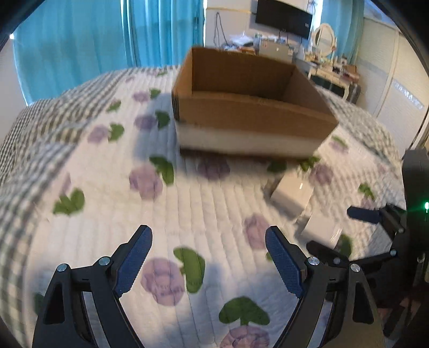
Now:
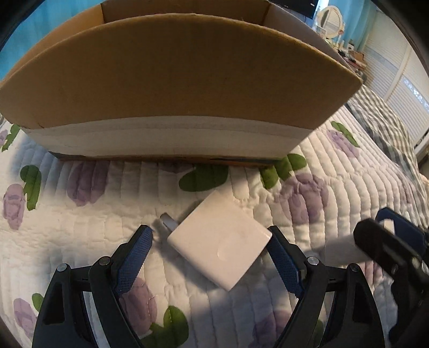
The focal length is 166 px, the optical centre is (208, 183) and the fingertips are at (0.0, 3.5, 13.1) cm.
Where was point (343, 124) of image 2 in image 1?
[338, 136]
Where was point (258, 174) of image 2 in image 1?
[299, 164]
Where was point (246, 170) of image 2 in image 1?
[293, 163]
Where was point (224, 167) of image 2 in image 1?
[284, 161]
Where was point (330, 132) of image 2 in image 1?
[331, 142]
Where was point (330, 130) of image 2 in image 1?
[330, 141]
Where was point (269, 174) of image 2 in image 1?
[304, 164]
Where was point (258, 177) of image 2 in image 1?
[299, 166]
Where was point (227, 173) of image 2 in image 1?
[285, 164]
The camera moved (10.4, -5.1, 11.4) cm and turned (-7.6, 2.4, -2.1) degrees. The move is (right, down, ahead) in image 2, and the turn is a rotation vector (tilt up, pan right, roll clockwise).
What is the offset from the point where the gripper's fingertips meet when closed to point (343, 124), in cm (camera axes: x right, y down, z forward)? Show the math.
Same point in image 1: (338, 136)
Lens distortion: too large to triangulate
Depth ≈ 15.8 cm
Right of the camera ≈ 18.4 cm
Down from the camera ≈ -8.0 cm
Offset = (right, down, depth) - fingertips = (18.4, -8.0, 15.8) - (0.0, 3.5, 13.1) = (18.4, -11.5, 2.7) cm
If I closed now, would that point be between the fingertips? no
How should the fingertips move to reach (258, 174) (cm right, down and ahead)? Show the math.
Same point in image 1: (299, 164)
Lens distortion: too large to triangulate
Depth ≈ 13.9 cm
Right of the camera ≈ 4.4 cm
Down from the camera ≈ -0.8 cm
Offset = (right, down, depth) - fingertips = (4.4, -0.8, 13.9) - (0.0, 3.5, 13.1) = (4.4, -4.3, 0.8) cm
If I closed now, would that point be between the fingertips? no
